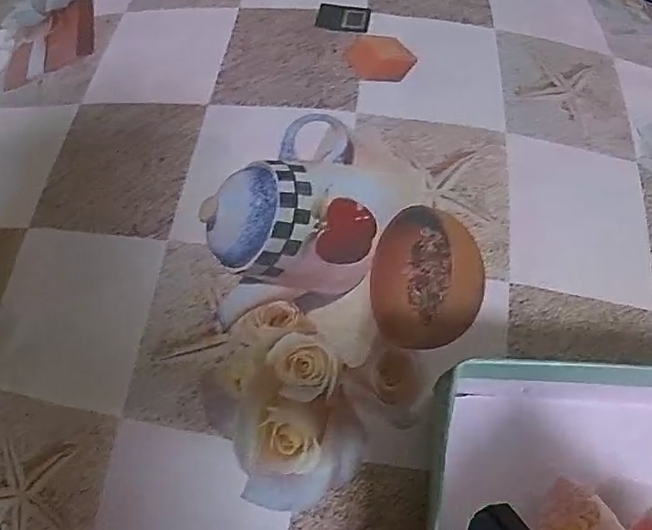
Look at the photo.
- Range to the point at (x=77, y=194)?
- 20.9 cm from the camera.
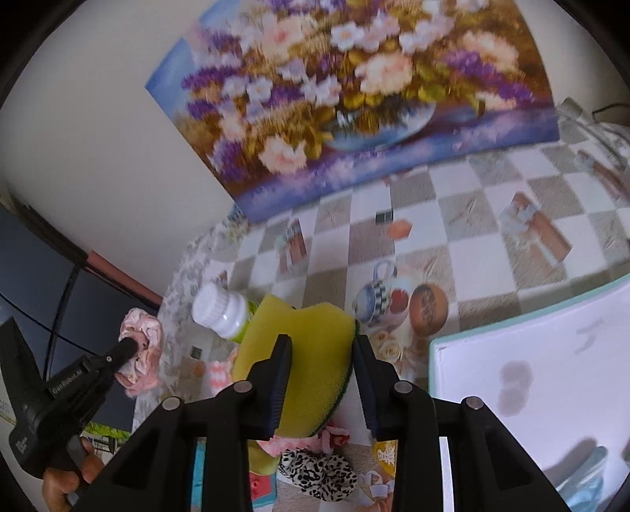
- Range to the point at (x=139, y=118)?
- 33.9 cm from the camera.
